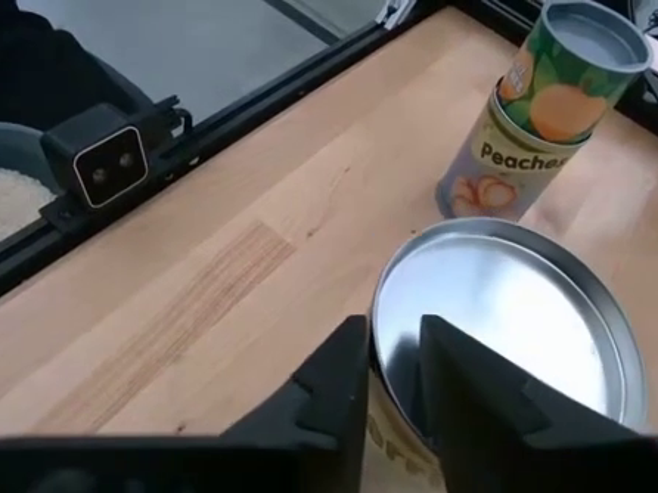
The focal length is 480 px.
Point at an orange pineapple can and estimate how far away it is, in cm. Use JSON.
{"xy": [582, 58], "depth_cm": 23.8}
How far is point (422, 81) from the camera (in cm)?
44.8
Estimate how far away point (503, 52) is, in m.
0.504
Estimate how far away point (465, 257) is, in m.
0.117
